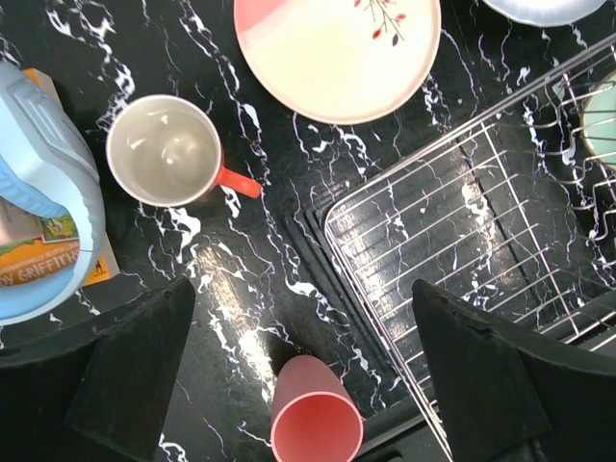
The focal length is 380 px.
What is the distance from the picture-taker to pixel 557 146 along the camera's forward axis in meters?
0.430

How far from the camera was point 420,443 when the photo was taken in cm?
44.3

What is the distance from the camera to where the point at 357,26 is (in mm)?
378

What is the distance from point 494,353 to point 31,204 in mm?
316

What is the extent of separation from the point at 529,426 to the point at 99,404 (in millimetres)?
88

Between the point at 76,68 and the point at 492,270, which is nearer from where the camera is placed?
the point at 76,68

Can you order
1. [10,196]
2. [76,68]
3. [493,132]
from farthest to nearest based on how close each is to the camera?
[493,132] > [76,68] > [10,196]

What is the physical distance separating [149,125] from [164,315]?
0.240m

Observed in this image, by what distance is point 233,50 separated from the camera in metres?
0.372

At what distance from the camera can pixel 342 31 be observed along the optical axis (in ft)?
1.236

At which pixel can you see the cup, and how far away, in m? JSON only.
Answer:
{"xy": [315, 419], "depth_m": 0.363}

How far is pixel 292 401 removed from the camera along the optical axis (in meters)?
0.307

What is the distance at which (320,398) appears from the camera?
1.242 ft

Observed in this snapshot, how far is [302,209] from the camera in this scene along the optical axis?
39.7 centimetres

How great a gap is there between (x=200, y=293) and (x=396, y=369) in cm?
23.7

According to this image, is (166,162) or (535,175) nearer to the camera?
(166,162)

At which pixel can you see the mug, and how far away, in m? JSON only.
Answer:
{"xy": [164, 151], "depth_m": 0.365}

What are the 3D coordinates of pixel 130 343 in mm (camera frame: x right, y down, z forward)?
(-45, 27, 93)

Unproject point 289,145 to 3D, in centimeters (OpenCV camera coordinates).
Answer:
(-2.1, -9.2, 38.9)
